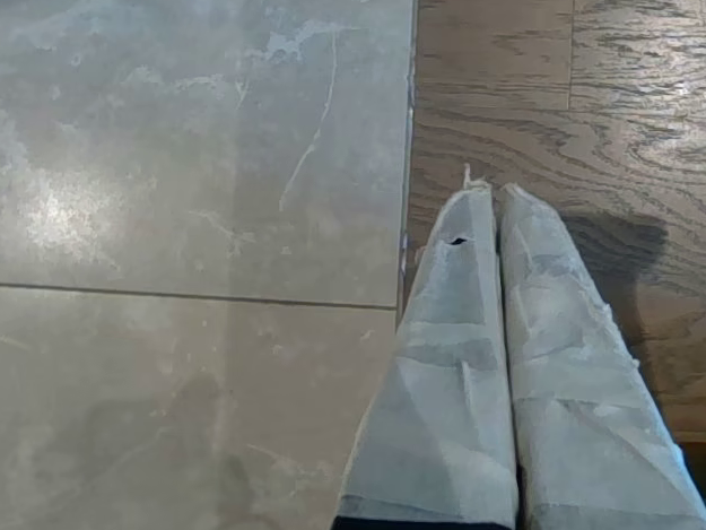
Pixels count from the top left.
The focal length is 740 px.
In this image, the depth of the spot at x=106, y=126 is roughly 63.1 centimetres.
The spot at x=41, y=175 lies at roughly 64.0 centimetres from the camera.
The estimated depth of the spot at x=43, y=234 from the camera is 64.2 centimetres.
